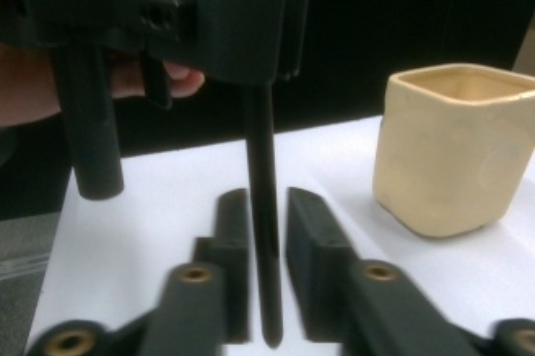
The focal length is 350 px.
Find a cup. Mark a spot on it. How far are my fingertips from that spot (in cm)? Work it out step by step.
Where the fingertips would meet: pixel (263, 215), depth ≈ 11.2 cm
Cup: pixel (467, 109), depth ≈ 21.3 cm
Ahead = object depth − fingertip depth = 21.3 − 11.2 = 10.1 cm
Right of the fingertips ≈ 13.2 cm
Down from the fingertips ≈ -5.8 cm
Straight-line distance = √(ahead² + right² + down²) = √(10.1² + 13.2² + (-5.8)²) = 17.6 cm
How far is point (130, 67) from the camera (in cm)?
15.7
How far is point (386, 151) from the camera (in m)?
0.280
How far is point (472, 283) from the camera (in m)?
0.235
